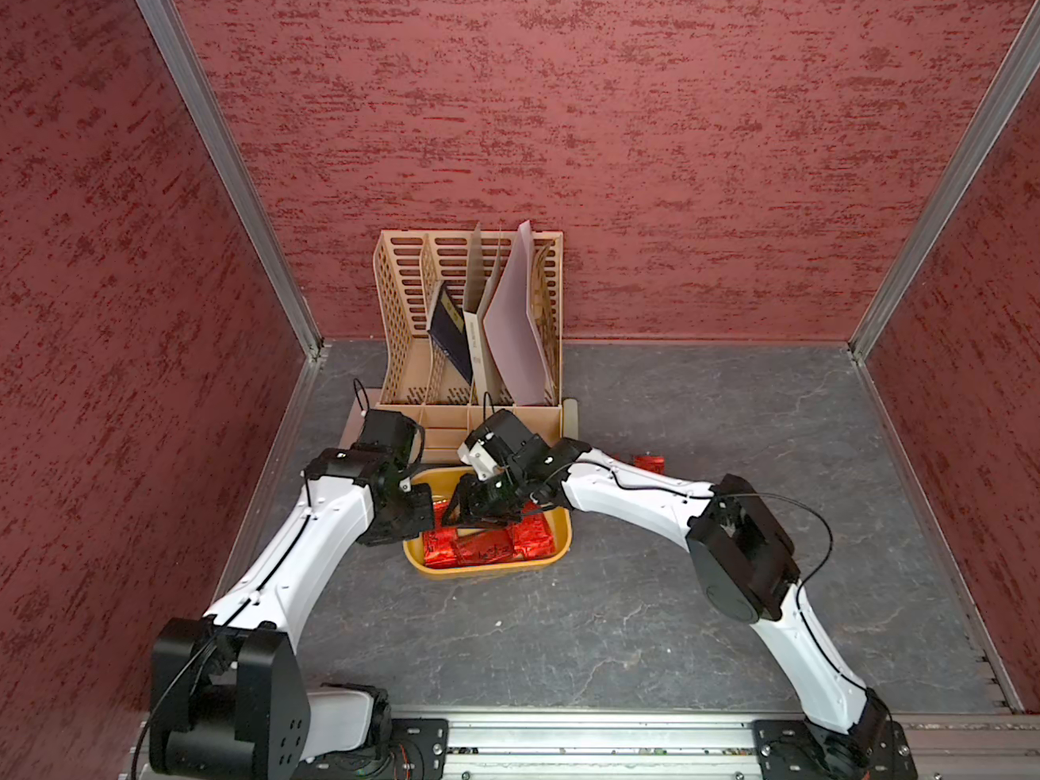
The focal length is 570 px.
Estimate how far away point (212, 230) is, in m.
0.92
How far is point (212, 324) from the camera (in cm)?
92.8
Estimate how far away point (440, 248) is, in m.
1.06
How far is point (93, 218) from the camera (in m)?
0.69
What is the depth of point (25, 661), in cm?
60.3
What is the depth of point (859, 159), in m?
0.95
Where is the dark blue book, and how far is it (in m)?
(447, 325), 1.015 m
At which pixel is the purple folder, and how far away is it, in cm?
(512, 324), 96.5 cm
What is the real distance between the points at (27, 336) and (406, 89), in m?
0.58
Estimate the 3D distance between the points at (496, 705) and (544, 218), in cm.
78.7
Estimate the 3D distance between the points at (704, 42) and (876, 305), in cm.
65.3
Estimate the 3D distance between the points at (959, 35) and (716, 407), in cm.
67.1
